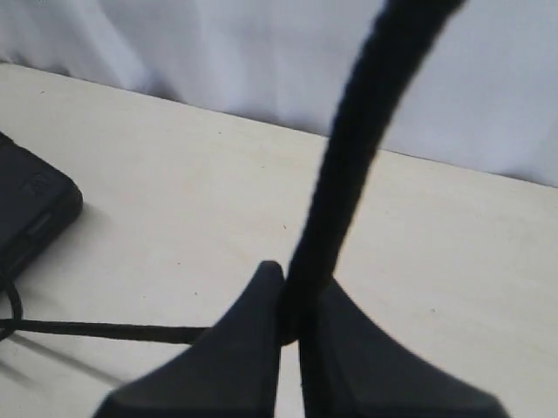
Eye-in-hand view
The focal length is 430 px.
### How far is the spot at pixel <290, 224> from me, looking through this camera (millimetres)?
410 millimetres.

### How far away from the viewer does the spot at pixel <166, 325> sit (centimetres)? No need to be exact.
It's about 35 centimetres away.

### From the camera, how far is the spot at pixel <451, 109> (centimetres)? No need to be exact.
40 centimetres from the camera.

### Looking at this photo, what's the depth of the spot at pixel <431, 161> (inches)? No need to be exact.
About 18 inches from the camera.

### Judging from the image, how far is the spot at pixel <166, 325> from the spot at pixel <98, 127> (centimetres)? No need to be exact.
About 27 centimetres, straight-line.

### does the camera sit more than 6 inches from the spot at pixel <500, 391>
Yep.

